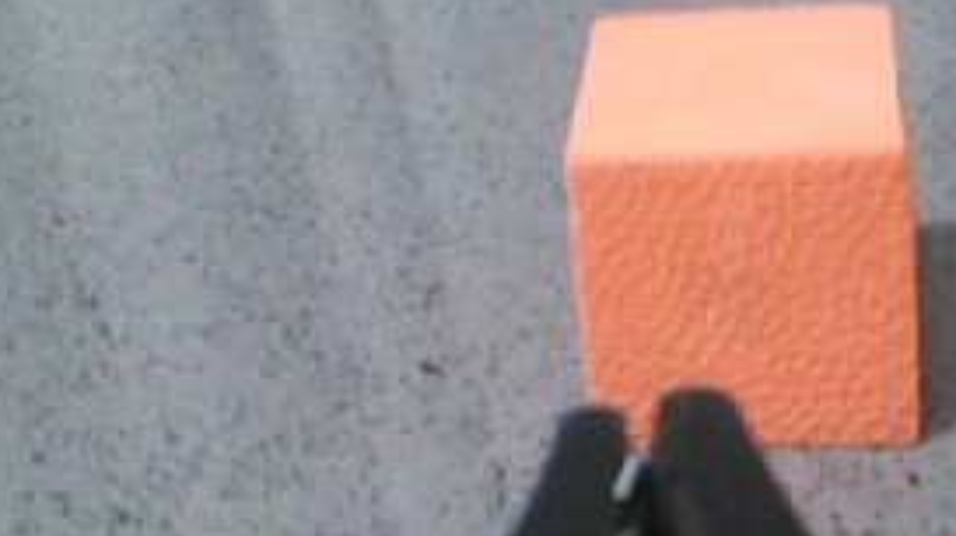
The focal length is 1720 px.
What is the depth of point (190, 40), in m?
0.52
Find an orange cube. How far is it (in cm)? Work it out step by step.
Position in the image: (740, 176)
Opposite edges: (577, 231), (916, 222)
Size in the image = √((916 − 577)² + (231 − 222)²) = 339 px
Real size ≈ 5.8 cm
Depth = focal length × real size ÷ size in the image = 1720 × 5.8 ÷ 339 = 29.4 cm
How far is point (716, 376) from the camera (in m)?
0.31
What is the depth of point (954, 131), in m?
0.42
